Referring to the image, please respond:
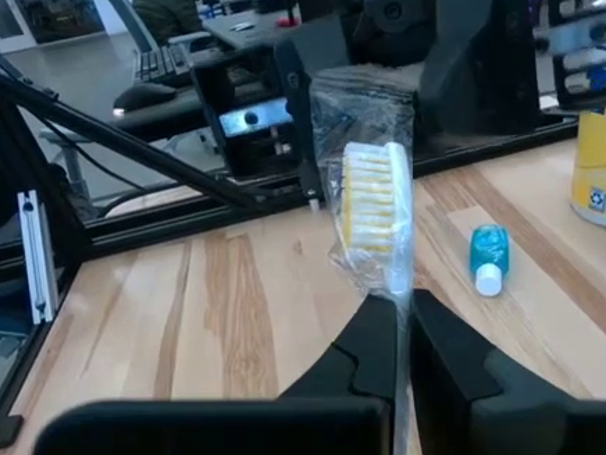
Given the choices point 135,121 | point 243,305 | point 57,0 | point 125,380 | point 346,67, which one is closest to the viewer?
point 346,67

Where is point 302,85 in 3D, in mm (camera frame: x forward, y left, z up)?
(177, 0, 55)

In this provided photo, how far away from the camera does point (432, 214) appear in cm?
53.0

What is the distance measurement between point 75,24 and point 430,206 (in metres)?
5.01

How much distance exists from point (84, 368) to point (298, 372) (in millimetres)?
210

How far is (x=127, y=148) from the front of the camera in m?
0.56

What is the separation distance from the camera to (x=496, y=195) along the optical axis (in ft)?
1.76

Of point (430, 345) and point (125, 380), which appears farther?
point (125, 380)

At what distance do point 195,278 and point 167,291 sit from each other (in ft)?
0.10

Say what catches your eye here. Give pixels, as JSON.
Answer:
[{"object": "clear wrap", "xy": [371, 209]}]

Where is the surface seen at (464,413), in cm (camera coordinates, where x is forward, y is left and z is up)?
(5.8, -2.2, -2.5)

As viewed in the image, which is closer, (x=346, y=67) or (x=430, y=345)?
(x=430, y=345)

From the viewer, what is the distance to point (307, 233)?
1.833 ft

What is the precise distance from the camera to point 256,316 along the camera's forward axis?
1.477 feet

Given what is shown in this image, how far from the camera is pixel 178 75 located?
104.3 centimetres

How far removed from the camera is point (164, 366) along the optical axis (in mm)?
422

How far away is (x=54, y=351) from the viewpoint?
476 millimetres

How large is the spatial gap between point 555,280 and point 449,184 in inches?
8.74
